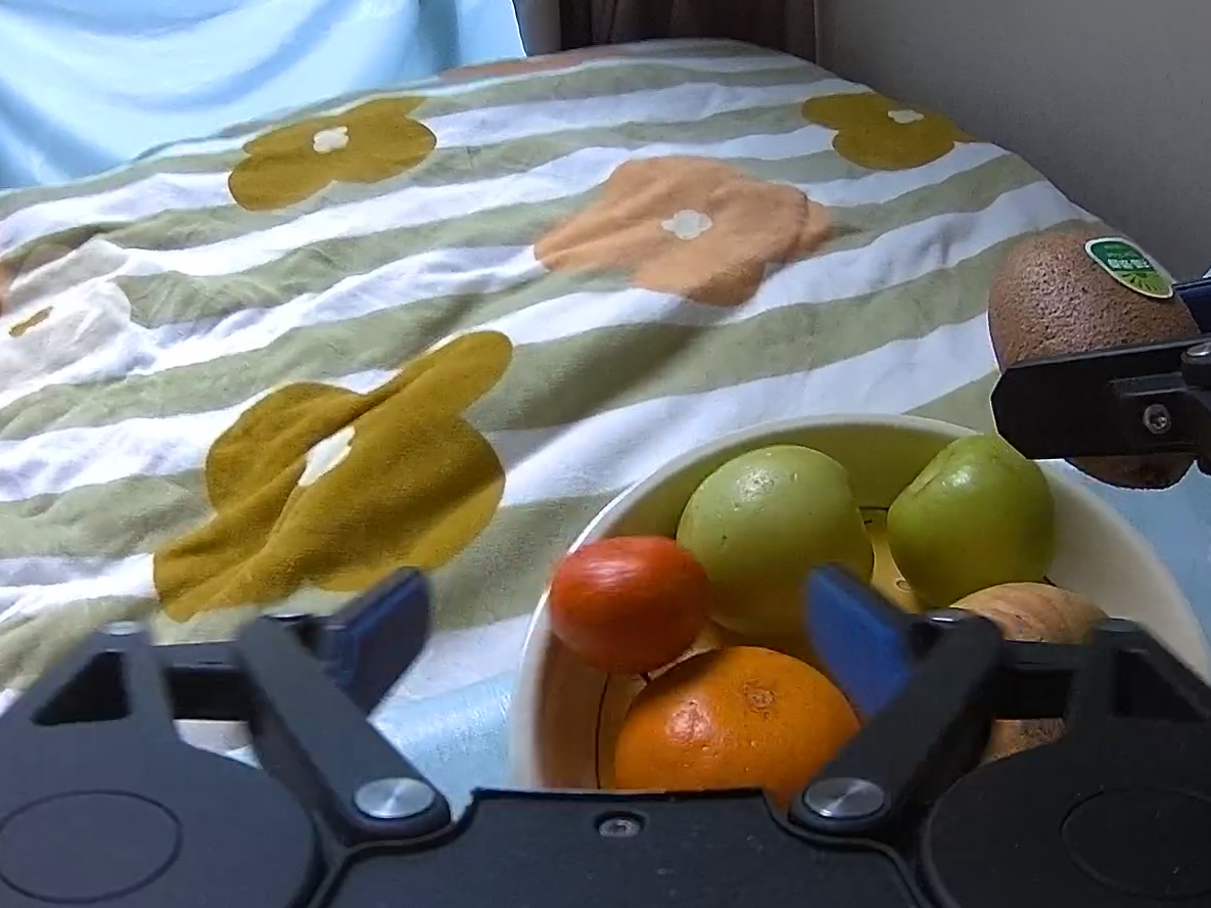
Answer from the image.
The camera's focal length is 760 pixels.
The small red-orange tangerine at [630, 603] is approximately 4 cm in width.
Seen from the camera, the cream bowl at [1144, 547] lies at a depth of 19 cm.
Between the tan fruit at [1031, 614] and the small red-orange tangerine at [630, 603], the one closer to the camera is the tan fruit.
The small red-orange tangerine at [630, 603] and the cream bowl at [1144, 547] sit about 16 cm from each other.
